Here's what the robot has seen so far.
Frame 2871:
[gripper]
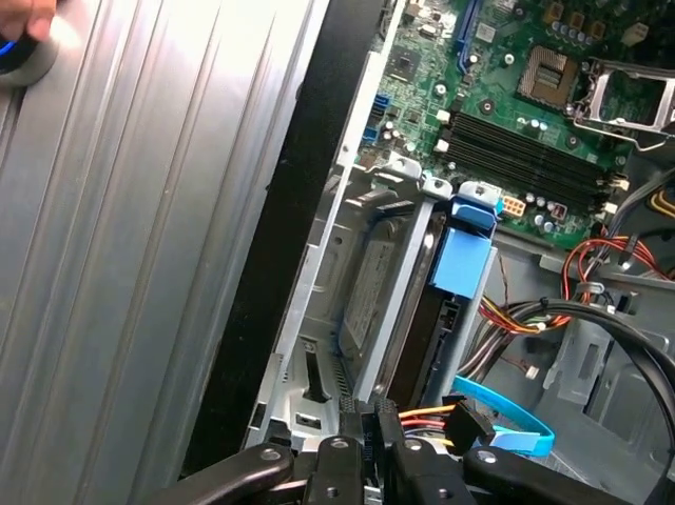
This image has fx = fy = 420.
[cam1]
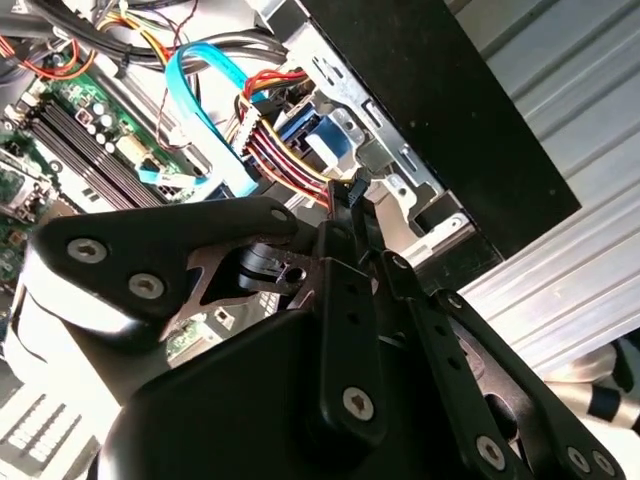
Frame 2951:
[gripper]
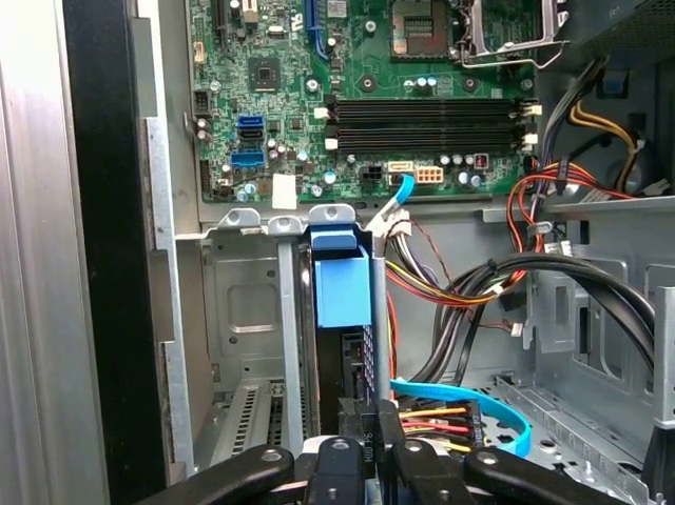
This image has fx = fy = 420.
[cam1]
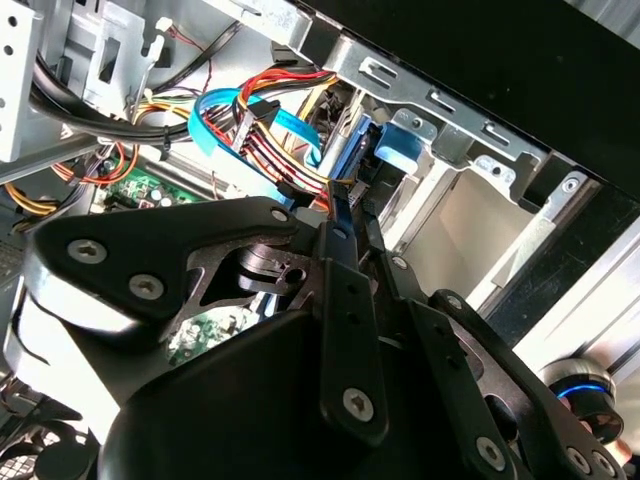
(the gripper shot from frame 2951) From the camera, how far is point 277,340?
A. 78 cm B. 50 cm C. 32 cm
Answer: C
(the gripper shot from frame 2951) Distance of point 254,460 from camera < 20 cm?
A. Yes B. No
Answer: A
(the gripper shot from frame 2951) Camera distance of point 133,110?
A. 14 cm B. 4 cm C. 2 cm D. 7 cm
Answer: A
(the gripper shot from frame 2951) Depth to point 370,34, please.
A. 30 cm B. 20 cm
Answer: A
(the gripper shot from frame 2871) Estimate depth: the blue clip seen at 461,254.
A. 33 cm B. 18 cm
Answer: B
